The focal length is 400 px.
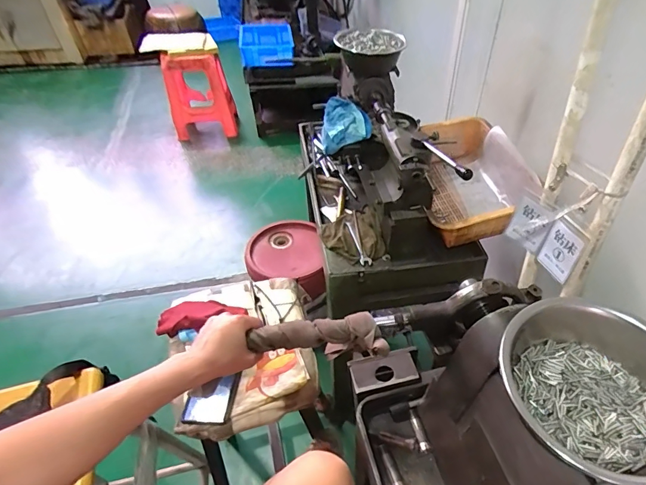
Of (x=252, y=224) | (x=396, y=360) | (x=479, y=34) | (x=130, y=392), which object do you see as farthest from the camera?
(x=252, y=224)

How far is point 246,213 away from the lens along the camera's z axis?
2300 mm

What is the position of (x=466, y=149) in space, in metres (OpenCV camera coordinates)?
(0.441, -0.279, 1.209)

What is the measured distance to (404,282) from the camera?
917 mm

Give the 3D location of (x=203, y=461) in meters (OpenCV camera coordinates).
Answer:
(-0.327, 0.614, 1.129)

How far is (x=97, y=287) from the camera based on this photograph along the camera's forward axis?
196.1cm

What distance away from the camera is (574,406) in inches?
13.85

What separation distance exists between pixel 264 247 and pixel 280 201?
87.3 centimetres

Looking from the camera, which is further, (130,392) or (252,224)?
(252,224)

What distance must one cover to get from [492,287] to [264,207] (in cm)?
196.3

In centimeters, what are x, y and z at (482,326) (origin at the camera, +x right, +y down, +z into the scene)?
(19.5, 10.2, 46.1)

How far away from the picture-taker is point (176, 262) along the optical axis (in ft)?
6.838

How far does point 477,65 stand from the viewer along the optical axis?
4.866 feet

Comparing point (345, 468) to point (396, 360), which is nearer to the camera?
point (345, 468)

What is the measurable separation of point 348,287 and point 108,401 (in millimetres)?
567

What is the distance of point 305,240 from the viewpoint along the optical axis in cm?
154.1

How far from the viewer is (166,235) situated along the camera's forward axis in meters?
2.178

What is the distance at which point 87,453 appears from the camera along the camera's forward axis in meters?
0.375

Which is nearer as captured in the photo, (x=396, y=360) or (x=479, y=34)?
(x=396, y=360)

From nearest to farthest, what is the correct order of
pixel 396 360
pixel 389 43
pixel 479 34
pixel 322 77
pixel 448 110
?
pixel 396 360 → pixel 389 43 → pixel 479 34 → pixel 448 110 → pixel 322 77

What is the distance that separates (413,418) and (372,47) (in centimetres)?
85.6

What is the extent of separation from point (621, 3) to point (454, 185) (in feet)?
1.678

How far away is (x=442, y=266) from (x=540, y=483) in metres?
0.570
